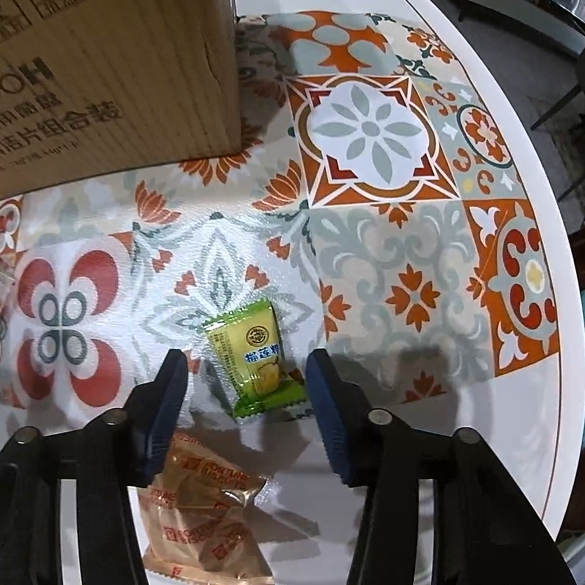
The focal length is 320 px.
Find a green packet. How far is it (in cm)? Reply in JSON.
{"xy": [243, 338], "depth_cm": 12.8}
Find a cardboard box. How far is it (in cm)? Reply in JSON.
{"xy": [69, 49], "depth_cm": 7.5}
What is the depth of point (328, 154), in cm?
15.7
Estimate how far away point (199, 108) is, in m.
0.119
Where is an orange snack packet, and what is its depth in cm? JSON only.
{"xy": [200, 539], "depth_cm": 8.4}
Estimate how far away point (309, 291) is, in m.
0.141
